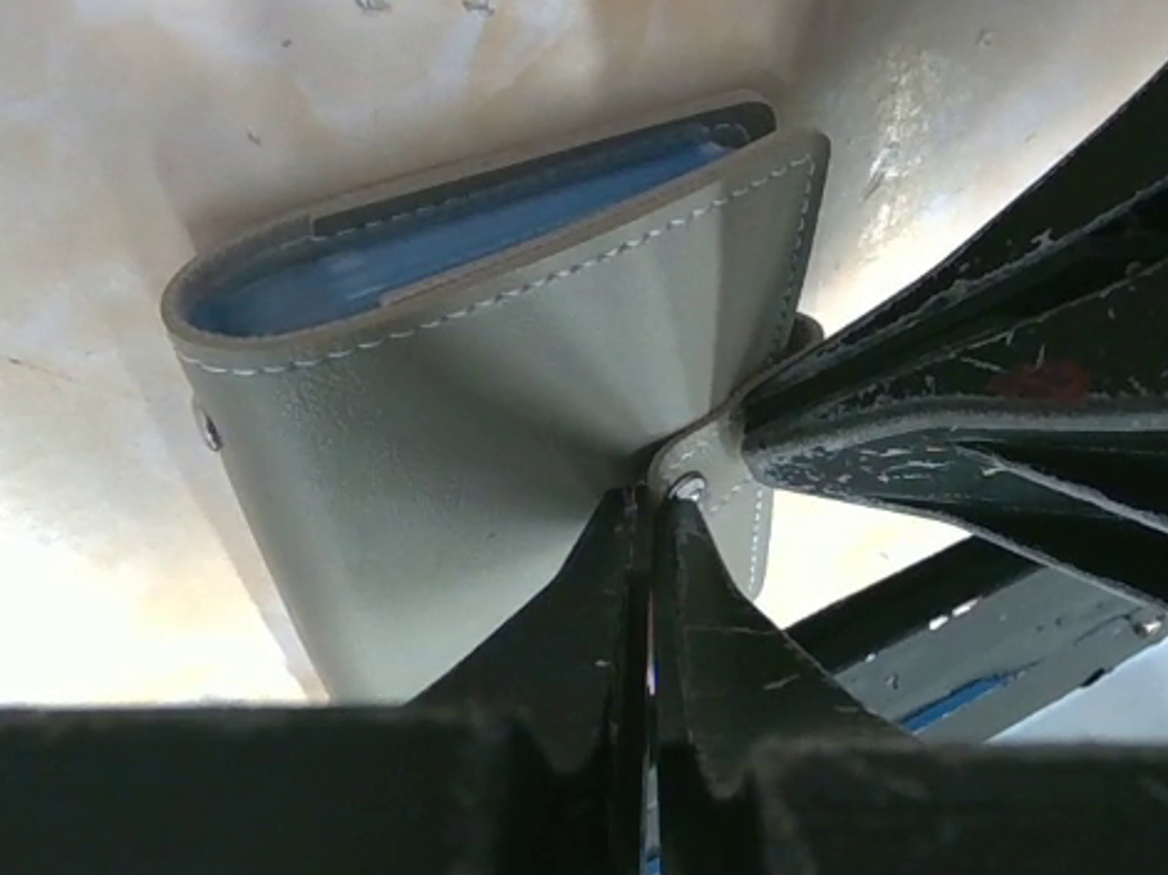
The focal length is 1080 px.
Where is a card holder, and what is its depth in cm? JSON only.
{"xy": [447, 435], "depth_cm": 12.3}
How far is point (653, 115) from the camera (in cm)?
12.9
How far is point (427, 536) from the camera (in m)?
0.13
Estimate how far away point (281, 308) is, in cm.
11.0
